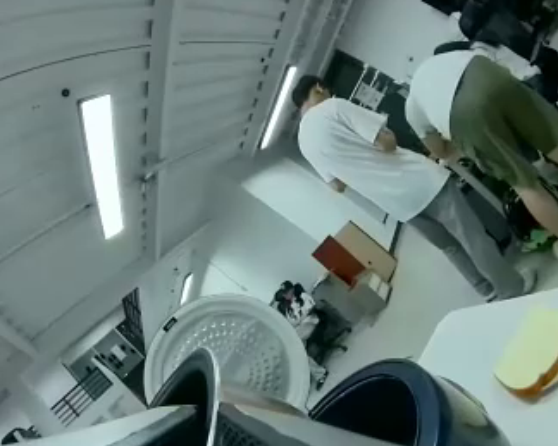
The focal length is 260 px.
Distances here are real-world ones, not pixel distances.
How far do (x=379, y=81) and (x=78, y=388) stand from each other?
7828 millimetres

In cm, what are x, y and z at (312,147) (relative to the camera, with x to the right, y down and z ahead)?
(17.2, -37.7, 133.8)

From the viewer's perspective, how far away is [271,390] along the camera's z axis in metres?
0.364

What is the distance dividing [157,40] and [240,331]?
2156 millimetres

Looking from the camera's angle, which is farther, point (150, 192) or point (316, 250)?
point (316, 250)

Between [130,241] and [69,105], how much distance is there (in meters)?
1.919

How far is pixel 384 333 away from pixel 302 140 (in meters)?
1.928

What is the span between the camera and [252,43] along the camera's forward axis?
9.285ft

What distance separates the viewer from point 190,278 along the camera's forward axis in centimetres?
486.7

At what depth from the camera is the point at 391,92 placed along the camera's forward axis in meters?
4.269

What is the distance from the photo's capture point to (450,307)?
1.784 meters

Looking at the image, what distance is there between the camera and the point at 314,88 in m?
1.384

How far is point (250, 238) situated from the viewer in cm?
391.1

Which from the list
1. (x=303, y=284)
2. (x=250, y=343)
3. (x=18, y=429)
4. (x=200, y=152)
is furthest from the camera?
(x=303, y=284)

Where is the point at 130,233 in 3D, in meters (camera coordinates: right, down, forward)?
(-1.776, 0.075, 2.794)

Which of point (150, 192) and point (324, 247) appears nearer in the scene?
point (150, 192)

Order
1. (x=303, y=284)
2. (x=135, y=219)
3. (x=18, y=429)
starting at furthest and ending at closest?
(x=303, y=284)
(x=135, y=219)
(x=18, y=429)

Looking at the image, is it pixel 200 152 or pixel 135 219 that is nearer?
pixel 135 219

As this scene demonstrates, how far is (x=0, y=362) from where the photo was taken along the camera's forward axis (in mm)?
1488

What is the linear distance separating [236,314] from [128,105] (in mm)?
2132

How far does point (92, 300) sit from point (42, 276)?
0.938m

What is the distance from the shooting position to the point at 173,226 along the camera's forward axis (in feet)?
11.729

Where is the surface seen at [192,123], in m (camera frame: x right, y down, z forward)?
(-0.911, -1.136, 2.752)
